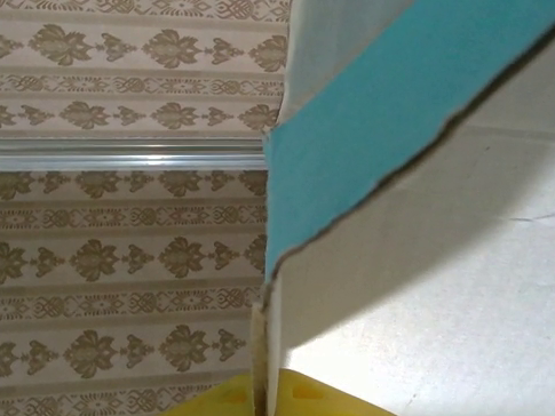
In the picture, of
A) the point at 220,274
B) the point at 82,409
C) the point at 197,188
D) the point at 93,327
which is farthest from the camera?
the point at 197,188

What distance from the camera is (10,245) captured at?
26.20 inches

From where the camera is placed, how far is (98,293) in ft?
2.170

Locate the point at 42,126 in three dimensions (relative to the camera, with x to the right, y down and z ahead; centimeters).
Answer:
(-36.4, -12.7, 68.2)

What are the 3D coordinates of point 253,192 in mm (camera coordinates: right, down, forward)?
(-42, -26, 777)

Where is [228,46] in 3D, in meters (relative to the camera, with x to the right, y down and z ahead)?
(-0.064, -0.207, 0.581)

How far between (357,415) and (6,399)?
0.678 metres

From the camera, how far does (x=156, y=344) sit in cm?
64.6

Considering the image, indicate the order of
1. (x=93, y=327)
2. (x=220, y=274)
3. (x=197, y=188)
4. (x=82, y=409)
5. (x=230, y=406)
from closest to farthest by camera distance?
(x=230, y=406), (x=82, y=409), (x=93, y=327), (x=220, y=274), (x=197, y=188)

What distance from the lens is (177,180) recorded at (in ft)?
2.495

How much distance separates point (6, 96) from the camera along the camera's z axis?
614mm

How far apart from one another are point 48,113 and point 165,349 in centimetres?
39.1

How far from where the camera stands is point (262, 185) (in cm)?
78.6

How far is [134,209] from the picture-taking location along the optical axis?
72.4 centimetres

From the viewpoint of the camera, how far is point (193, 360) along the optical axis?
64.7 cm

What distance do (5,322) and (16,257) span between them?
9.9 cm

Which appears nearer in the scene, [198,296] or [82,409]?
[82,409]

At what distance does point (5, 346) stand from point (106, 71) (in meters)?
0.412

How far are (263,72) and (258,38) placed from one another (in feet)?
0.213

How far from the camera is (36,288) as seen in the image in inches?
25.46

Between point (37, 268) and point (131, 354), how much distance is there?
197 millimetres

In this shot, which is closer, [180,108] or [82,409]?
[82,409]

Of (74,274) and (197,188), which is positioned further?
(197,188)
